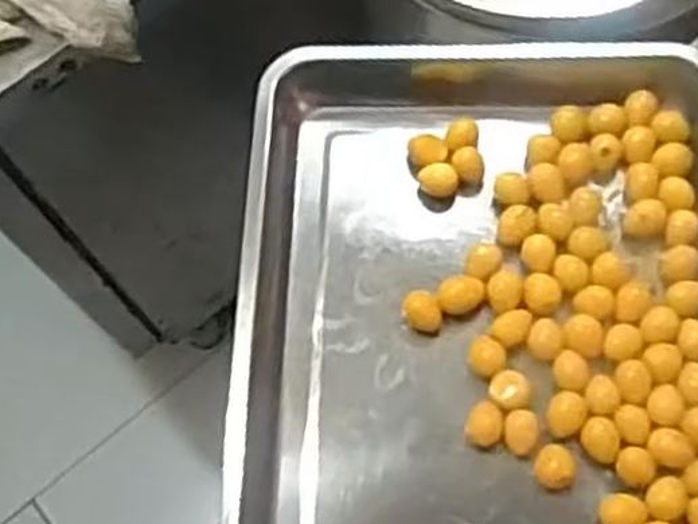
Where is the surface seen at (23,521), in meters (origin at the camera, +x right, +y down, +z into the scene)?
(-0.511, 0.409, 1.524)

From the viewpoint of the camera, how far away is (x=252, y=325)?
25.63 inches

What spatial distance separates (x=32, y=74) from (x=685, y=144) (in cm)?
55.2

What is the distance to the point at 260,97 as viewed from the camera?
2.380ft

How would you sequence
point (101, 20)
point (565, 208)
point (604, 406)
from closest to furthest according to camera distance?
point (604, 406), point (565, 208), point (101, 20)

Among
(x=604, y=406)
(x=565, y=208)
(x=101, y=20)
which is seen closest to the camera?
(x=604, y=406)

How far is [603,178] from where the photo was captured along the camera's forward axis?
71.5cm

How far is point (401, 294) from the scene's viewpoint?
0.699 m

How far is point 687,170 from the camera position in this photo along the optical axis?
27.74 inches

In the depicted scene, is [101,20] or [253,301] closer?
[253,301]

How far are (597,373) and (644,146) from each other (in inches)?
7.14

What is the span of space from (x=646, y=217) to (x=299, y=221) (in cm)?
25.2

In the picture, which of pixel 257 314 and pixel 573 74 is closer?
pixel 257 314

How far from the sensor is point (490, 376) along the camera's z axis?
657 millimetres

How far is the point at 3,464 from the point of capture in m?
1.767

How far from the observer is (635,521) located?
1.994 ft

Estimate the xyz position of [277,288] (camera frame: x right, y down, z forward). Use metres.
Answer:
(-0.050, 0.019, 0.682)

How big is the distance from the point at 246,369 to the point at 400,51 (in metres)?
0.281

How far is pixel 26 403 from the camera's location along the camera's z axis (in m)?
1.789

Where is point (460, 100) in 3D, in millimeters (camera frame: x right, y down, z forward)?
(89, -127, 771)

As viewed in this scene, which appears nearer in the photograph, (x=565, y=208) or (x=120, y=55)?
(x=565, y=208)

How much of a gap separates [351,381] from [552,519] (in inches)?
6.40

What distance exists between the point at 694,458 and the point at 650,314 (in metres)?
0.103
